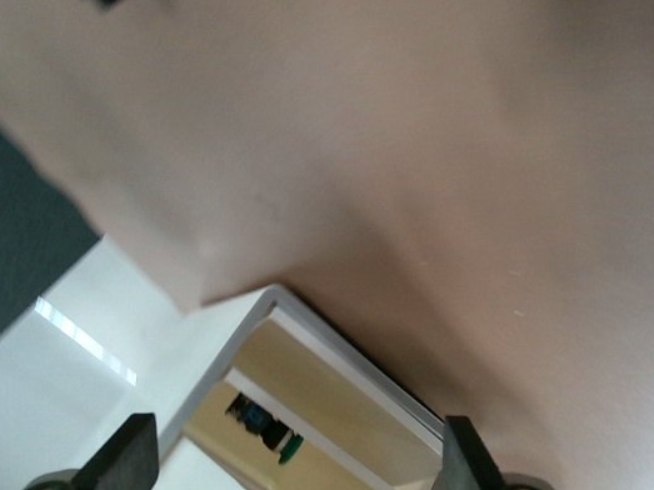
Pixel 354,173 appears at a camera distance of 26.0 cm.
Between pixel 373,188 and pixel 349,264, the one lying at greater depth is pixel 349,264.
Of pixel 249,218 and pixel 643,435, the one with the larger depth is pixel 249,218.
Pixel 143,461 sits 13.9 cm from the camera.
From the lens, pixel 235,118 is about 28.8 cm away.
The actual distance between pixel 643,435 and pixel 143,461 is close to 29.0 cm.
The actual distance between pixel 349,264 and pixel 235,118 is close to 12.6 cm.
